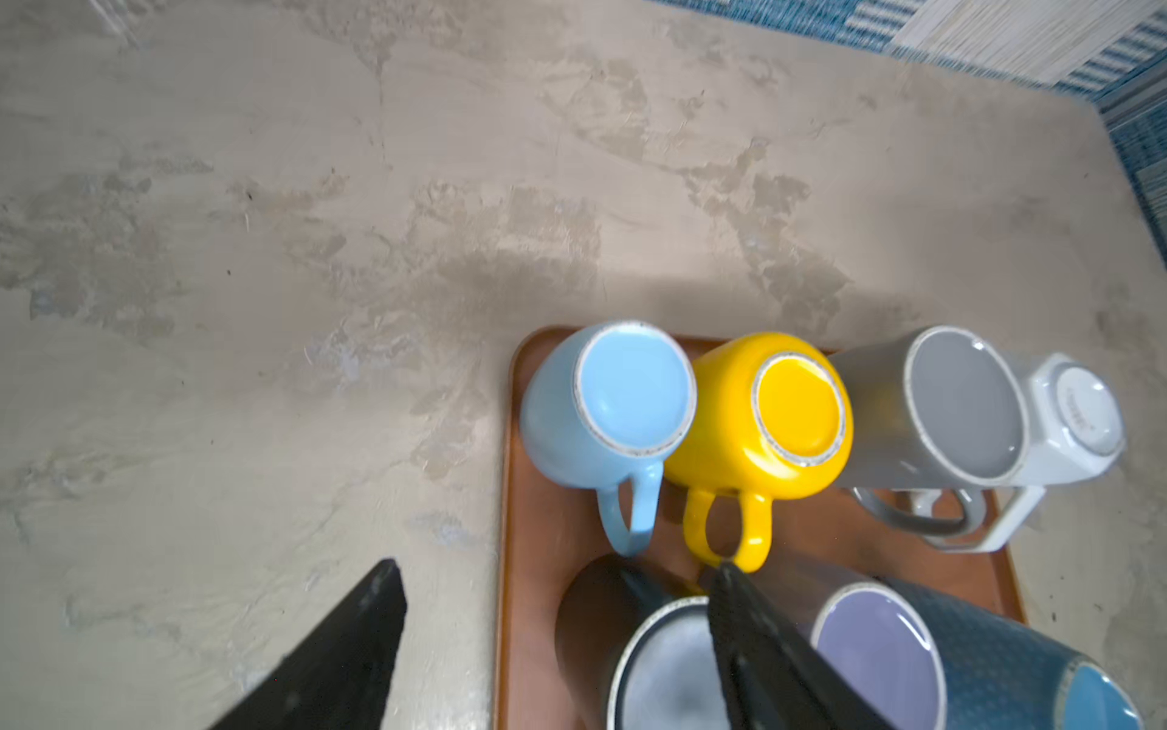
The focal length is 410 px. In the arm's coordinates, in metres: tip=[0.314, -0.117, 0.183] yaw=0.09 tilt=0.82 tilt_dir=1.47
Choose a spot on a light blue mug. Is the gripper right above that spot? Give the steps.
Light blue mug: pixel (631, 385)
Going straight down, the gripper lands at: (501, 538)
Error right in the picture ~ 0.046 m
Error up in the picture ~ 0.063 m
Picture right, in the arm's axes = (cos(yaw), sin(yaw)) = (cos(0.09), sin(0.09)) = (0.996, 0.090)
Picture up, in the arm's axes = (-sin(yaw), cos(yaw)) = (-0.090, 0.996)
Move = error right * picture right + error up * picture up = 0.046 * (0.996, 0.090) + 0.063 * (-0.090, 0.996) = (0.040, 0.067) m
Target = tip + move = (0.314, -0.117) + (0.040, 0.067) = (0.354, -0.050) m
Distance to move = sqrt(0.040**2 + 0.067**2) = 0.078 m
Lined up (within 0.02 m)? 0.078 >= 0.02, so no
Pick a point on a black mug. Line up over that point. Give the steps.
Black mug: pixel (663, 663)
Going straight down, the gripper lands at: (501, 538)
Error right in the picture ~ 0.057 m
Error up in the picture ~ -0.038 m
Picture right, in the arm's axes = (cos(yaw), sin(yaw)) = (cos(0.09), sin(0.09)) = (0.996, 0.090)
Picture up, in the arm's axes = (-sin(yaw), cos(yaw)) = (-0.090, 0.996)
Move = error right * picture right + error up * picture up = 0.057 * (0.996, 0.090) + (-0.038) * (-0.090, 0.996) = (0.060, -0.033) m
Target = tip + move = (0.314, -0.117) + (0.060, -0.033) = (0.374, -0.150) m
Distance to move = sqrt(0.060**2 + (-0.033)**2) = 0.068 m
Lined up before the move (within 0.02 m)? 0.068 >= 0.02, so no
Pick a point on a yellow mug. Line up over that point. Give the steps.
Yellow mug: pixel (798, 408)
Going straight down, the gripper lands at: (501, 538)
Error right in the picture ~ 0.133 m
Error up in the picture ~ 0.057 m
Picture right, in the arm's axes = (cos(yaw), sin(yaw)) = (cos(0.09), sin(0.09)) = (0.996, 0.090)
Picture up, in the arm's axes = (-sin(yaw), cos(yaw)) = (-0.090, 0.996)
Move = error right * picture right + error up * picture up = 0.133 * (0.996, 0.090) + 0.057 * (-0.090, 0.996) = (0.127, 0.069) m
Target = tip + move = (0.314, -0.117) + (0.127, 0.069) = (0.441, -0.048) m
Distance to move = sqrt(0.127**2 + 0.069**2) = 0.145 m
Lined up before the move (within 0.02 m)? 0.145 >= 0.02, so no
